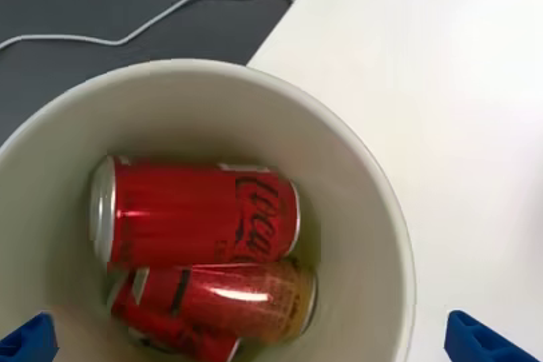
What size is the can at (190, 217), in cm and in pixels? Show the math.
True size ≈ 12.6 cm
Edges: (90, 210), (298, 225)
Apparent size = √((298 − 90)² + (225 − 210)²) = 209 px
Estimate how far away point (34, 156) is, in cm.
25.4
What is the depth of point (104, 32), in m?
1.284
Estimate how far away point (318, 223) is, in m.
0.353
